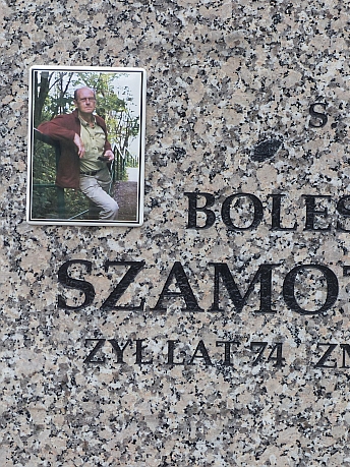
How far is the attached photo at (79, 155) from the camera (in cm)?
375.5
